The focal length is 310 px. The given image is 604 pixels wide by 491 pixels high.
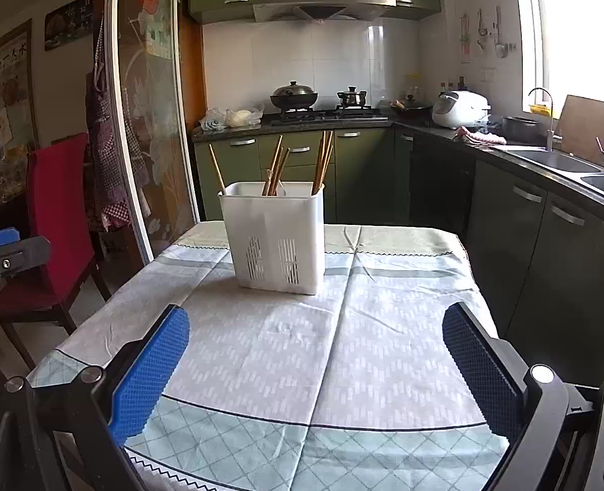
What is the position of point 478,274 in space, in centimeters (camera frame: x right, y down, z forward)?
(72.0, 13.1, 113.2)

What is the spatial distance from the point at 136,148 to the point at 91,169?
472mm

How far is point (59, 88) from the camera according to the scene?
6.178ft

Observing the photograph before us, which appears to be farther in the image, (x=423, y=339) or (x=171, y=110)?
(x=171, y=110)

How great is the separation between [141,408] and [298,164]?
188.7 centimetres

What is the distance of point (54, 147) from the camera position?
2.608 ft

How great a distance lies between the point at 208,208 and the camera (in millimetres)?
1961

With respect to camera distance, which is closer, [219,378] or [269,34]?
[219,378]

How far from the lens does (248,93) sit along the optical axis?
6.945 feet

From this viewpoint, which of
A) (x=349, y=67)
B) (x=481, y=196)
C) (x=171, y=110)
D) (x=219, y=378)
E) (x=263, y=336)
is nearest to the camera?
(x=219, y=378)

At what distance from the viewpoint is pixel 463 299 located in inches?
16.11

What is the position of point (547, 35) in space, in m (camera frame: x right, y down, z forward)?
(1.291, -1.074, 0.962)

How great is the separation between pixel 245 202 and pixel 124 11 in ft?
3.45

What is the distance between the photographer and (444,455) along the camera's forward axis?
21.9cm

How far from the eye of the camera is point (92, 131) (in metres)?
1.05

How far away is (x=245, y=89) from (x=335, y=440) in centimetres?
232.7

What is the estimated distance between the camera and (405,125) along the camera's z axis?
5.392 feet
